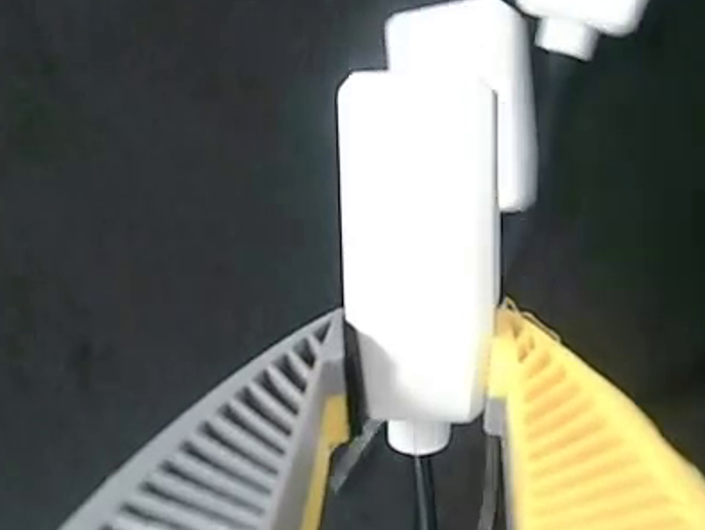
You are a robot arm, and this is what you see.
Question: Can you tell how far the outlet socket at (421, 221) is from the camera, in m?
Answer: 0.120

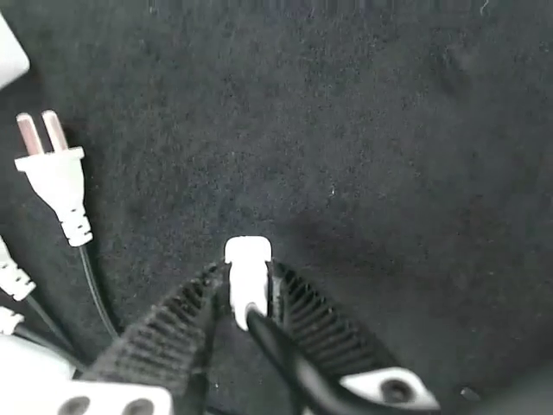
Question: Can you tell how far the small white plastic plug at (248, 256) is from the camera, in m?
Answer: 0.126

